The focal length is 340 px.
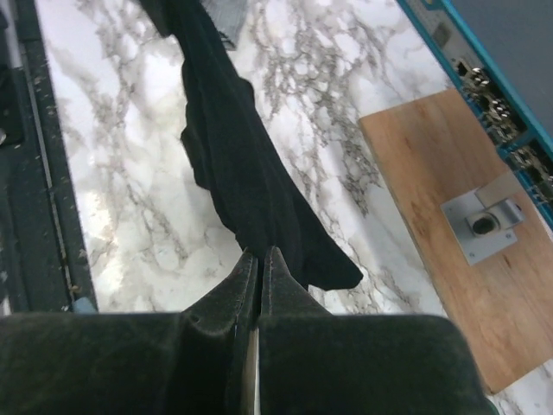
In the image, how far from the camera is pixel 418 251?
502 millimetres

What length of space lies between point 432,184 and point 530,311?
239 mm

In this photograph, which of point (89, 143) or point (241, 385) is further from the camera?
point (89, 143)

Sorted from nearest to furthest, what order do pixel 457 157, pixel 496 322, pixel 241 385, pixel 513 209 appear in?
pixel 241 385 → pixel 513 209 → pixel 496 322 → pixel 457 157

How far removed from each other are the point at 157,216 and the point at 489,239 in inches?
19.24

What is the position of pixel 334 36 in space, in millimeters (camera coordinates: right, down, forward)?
(94, -291, 568)

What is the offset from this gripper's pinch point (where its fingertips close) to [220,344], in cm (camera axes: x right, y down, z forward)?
(-0.2, -0.2, -10.5)

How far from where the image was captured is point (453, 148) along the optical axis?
544 millimetres

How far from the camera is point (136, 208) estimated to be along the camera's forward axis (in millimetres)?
447

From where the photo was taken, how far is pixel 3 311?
1.280 ft

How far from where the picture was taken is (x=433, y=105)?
558mm

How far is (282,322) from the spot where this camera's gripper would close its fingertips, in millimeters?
116

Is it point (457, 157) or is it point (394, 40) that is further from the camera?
point (394, 40)

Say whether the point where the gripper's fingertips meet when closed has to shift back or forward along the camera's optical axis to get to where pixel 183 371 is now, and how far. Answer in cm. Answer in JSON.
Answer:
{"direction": "back", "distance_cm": 10.9}

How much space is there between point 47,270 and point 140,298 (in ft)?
0.384

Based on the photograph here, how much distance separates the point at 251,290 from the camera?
0.097 metres

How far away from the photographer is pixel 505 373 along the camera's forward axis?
0.476m

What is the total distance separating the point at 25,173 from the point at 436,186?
0.578m

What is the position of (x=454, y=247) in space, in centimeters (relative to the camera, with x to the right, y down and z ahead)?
(26.3, 5.7, 50.4)

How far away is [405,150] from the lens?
0.529 m

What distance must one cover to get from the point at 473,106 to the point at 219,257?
0.332m

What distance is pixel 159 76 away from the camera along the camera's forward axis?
49.4cm

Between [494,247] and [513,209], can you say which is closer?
[513,209]

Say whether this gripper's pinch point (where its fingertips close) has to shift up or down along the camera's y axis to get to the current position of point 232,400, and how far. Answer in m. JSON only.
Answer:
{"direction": "down", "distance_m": 0.018}

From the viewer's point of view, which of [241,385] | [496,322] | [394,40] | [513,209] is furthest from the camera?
[394,40]

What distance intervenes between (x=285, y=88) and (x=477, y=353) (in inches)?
18.86

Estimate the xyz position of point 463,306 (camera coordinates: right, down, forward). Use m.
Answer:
(0.267, 0.141, 0.487)
